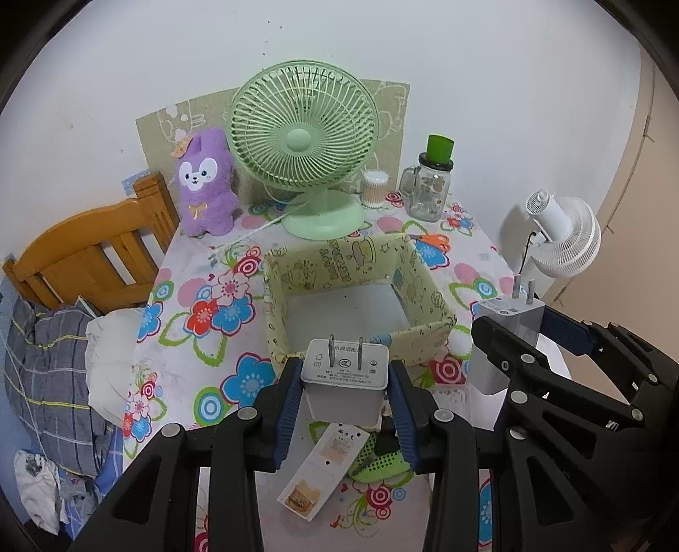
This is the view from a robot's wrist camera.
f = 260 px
(1) Depth estimate for point (x=461, y=133), please. Use cm.
Solution: Around 51.1 centimetres.
(2) Of the two, point (x=441, y=95) and point (x=340, y=95), which one is farther back?
Solution: Point (x=441, y=95).
(3) Is point (x=358, y=330) more than 50 centimetres from where the picture was taken?
Solution: Nope.
(4) Between point (x=141, y=290) and point (x=317, y=212), which is nearer the lens?
Solution: Point (x=317, y=212).
(5) distance camera point (x=341, y=236)
Use cm.
Solution: Around 49.4 centimetres.
